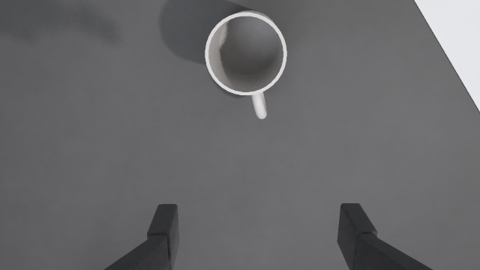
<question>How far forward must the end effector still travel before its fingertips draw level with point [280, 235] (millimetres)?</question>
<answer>300 mm</answer>
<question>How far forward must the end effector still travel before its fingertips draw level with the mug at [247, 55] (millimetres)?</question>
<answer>295 mm</answer>
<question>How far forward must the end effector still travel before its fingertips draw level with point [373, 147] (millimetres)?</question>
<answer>291 mm</answer>
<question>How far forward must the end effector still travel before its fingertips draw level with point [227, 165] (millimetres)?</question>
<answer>302 mm</answer>
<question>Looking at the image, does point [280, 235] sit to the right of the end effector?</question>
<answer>yes</answer>
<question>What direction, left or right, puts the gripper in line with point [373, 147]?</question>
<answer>right</answer>
